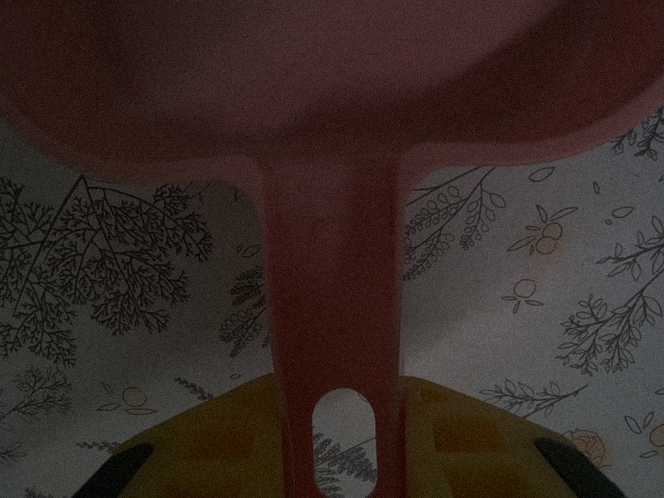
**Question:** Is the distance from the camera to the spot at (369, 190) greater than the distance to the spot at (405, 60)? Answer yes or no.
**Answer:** No.

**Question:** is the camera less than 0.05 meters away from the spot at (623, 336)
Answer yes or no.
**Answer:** No.

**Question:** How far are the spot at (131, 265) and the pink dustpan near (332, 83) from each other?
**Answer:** 0.074 meters.

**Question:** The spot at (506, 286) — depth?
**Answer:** 0.110 meters.

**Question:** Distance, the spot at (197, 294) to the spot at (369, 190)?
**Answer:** 0.068 meters.

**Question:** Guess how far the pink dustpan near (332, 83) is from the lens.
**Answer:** 0.099 meters.

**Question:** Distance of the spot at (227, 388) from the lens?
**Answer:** 0.122 meters.

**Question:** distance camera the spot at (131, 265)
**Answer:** 0.113 meters.

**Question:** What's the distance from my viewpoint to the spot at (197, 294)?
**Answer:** 0.115 meters.

